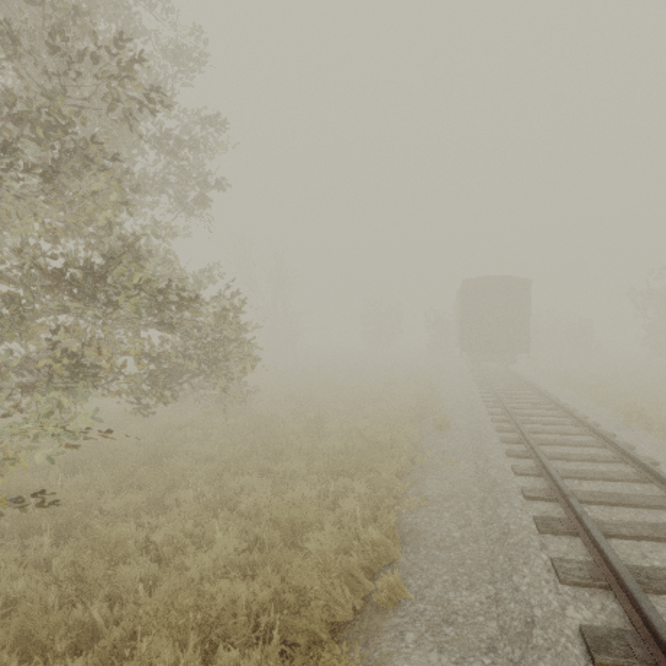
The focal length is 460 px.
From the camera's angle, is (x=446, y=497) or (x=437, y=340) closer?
(x=446, y=497)

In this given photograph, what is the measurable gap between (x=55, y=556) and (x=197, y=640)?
3.16 metres

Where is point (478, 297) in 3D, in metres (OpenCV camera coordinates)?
(7.53, -1.74, 23.22)

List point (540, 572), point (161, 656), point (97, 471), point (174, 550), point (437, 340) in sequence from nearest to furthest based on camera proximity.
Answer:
1. point (161, 656)
2. point (540, 572)
3. point (174, 550)
4. point (97, 471)
5. point (437, 340)

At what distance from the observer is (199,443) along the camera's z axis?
1069cm

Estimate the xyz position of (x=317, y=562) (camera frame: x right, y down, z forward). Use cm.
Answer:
(-15, 251, 493)

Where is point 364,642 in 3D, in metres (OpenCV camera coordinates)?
(0.27, 2.56, 3.66)

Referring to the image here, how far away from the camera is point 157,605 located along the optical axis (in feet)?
14.2

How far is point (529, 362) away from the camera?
1155 inches

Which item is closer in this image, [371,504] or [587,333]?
[371,504]

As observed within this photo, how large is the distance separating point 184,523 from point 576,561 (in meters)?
4.81

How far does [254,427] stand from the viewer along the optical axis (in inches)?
476

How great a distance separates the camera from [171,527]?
606 cm

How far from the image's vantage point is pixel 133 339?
18.8ft

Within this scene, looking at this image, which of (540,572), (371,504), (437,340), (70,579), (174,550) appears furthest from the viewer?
(437,340)

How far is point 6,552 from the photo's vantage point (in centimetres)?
535

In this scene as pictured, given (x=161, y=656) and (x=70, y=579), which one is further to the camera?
(x=70, y=579)

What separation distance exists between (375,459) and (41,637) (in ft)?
19.4

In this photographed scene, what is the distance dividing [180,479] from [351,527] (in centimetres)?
298

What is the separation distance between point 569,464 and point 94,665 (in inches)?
273

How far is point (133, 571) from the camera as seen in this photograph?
510cm

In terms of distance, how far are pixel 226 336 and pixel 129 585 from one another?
16.1 ft

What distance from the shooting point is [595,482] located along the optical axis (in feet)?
21.1
